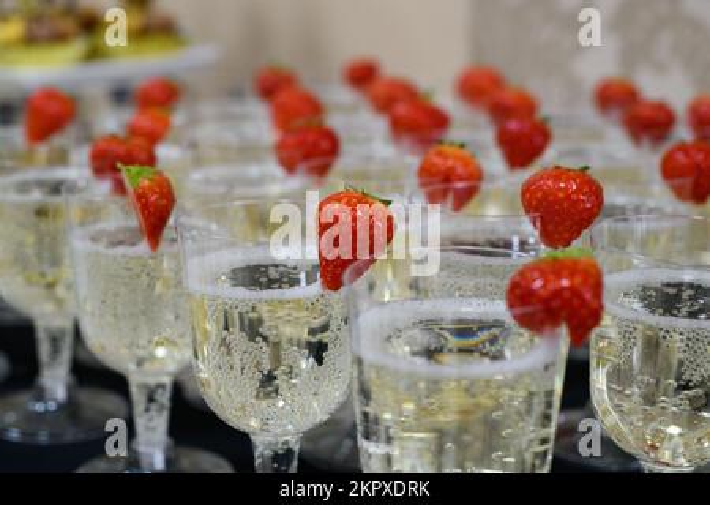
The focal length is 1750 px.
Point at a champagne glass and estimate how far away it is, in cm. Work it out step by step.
Pixel: (131, 322)
Endpoints: (97, 183), (169, 471)
Apparent size = √((169 − 97)² + (471 − 183)²) = 297 px
Actual size ≈ 12.7 cm
Depth = focal length × actual size ÷ apparent size = 1750 × 12.7 ÷ 297 = 74.8 cm
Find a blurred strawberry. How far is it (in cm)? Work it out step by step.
Pixel: (450, 175)
Endpoints: (431, 149), (467, 204)
Apparent size = √((467 − 431)² + (204 − 149)²) = 66 px
Actual size ≈ 2.9 cm
Depth = focal length × actual size ÷ apparent size = 1750 × 2.9 ÷ 66 = 76.9 cm
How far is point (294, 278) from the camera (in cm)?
65.4
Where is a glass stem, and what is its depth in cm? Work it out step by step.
Pixel: (150, 420)
Endpoints: (150, 377), (152, 472)
Apparent size = √((152 − 150)² + (472 − 377)²) = 95 px
Actual size ≈ 4.3 cm
Depth = focal length × actual size ÷ apparent size = 1750 × 4.3 ÷ 95 = 79.2 cm
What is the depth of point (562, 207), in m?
0.67
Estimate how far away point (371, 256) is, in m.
0.63
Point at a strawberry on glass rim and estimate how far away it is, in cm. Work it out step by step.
Pixel: (357, 224)
Endpoints: (327, 289), (369, 194)
Apparent size = √((369 − 327)² + (289 − 194)²) = 104 px
Actual size ≈ 3.7 cm
Depth = focal length × actual size ÷ apparent size = 1750 × 3.7 ÷ 104 = 62.3 cm
